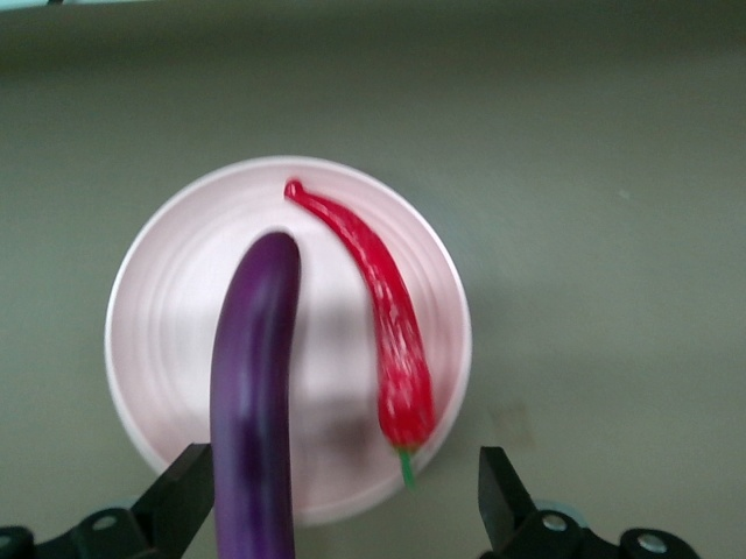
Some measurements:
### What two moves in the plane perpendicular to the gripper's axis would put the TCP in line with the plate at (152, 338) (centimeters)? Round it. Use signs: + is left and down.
[+12, -2]

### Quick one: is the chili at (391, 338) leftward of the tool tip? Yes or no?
no

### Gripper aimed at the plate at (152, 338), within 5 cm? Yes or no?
no

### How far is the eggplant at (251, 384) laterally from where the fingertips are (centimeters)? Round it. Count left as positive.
+5

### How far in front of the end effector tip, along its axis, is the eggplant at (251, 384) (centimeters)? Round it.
6

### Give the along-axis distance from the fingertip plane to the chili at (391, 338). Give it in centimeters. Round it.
9

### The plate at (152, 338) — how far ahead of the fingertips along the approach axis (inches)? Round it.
4

